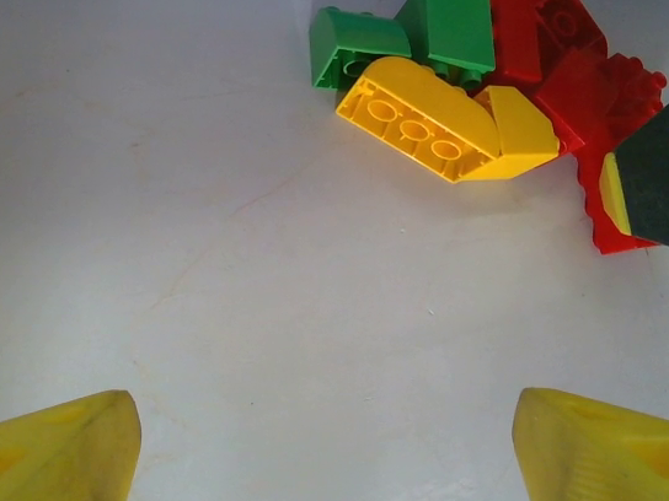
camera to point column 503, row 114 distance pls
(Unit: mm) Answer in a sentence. The z-distance from the camera to point column 503, row 114 is 197 mm.
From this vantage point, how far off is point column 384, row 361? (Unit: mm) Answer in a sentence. Point column 384, row 361 is at a depth of 194 mm.
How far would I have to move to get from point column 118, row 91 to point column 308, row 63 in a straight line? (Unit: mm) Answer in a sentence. The segment joining point column 118, row 91 and point column 308, row 63 has a length of 79 mm.
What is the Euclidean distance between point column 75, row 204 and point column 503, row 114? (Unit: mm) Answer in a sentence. The straight-line distance between point column 75, row 204 and point column 503, row 114 is 168 mm.
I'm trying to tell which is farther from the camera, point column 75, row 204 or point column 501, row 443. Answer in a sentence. Between point column 501, row 443 and point column 75, row 204, the one that lies farther from the camera is point column 501, row 443.
